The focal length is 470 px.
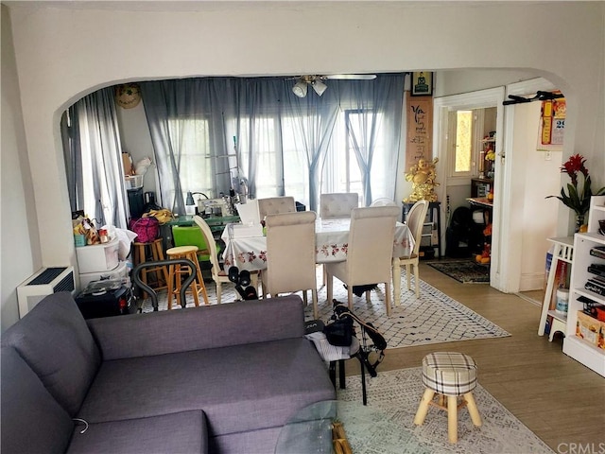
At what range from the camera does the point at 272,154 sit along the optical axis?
19.3 feet

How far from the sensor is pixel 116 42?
9.61ft

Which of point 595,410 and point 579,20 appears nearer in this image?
point 595,410

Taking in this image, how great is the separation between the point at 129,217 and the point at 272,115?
2.10m

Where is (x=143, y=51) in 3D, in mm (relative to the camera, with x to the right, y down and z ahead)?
(-1014, -1116, 2961)

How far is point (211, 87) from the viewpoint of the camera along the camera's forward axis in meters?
5.55

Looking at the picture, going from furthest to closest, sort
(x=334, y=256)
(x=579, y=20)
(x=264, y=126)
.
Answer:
(x=264, y=126) > (x=334, y=256) > (x=579, y=20)

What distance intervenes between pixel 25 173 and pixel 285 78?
3479mm

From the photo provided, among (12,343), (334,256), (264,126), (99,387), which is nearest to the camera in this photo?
(12,343)

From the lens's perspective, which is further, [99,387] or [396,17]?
[396,17]

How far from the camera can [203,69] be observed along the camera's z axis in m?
3.03

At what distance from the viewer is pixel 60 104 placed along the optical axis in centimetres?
292

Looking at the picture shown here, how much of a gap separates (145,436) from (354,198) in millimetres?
3732

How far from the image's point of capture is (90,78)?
2.93 meters

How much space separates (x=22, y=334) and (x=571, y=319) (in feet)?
10.9

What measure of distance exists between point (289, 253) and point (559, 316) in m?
2.09

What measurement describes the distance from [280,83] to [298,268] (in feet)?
8.99

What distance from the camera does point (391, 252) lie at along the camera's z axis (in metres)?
4.07

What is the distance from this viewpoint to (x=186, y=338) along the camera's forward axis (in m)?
2.61

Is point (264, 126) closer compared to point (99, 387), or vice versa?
point (99, 387)

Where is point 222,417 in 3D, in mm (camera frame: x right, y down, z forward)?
(-361, 860, 2102)

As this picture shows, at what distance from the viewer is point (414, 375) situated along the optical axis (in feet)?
10.1

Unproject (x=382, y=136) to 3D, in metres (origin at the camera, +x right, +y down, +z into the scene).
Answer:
(1.04, -1.18, 6.07)
